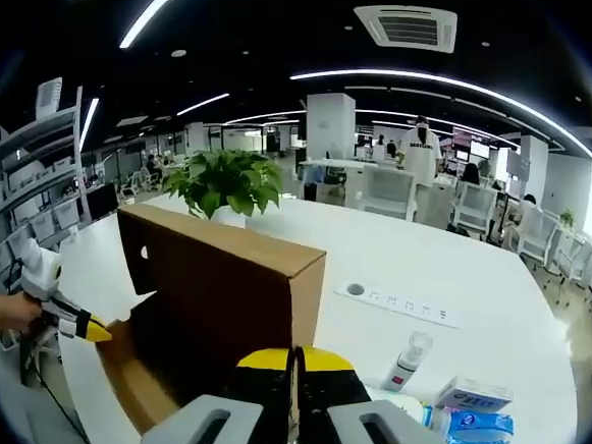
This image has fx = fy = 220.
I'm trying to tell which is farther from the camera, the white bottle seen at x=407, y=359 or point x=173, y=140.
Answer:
Point x=173, y=140 lies farther out.
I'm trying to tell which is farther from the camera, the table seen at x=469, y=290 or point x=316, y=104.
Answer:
Point x=316, y=104 lies farther out.
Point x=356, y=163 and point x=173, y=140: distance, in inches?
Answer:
219.5in or so.
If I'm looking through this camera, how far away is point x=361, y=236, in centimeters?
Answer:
Around 72.2cm.
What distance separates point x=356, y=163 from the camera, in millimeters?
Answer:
About 3578mm from the camera.
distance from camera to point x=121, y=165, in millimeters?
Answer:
About 4633mm.
